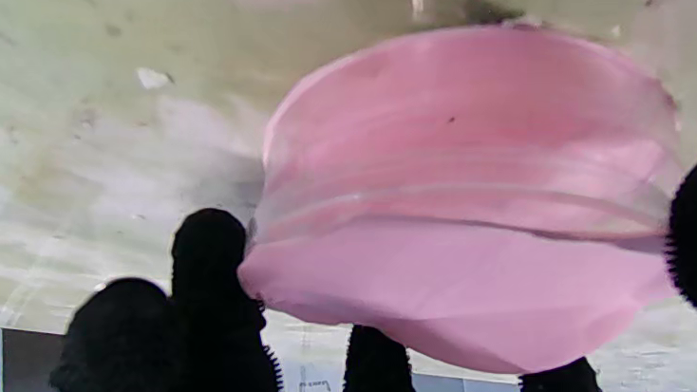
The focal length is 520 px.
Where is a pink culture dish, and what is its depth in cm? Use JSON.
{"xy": [474, 170], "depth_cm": 7.5}
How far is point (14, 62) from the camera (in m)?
0.090
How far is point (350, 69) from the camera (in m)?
0.082
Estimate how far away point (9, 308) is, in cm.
24.4
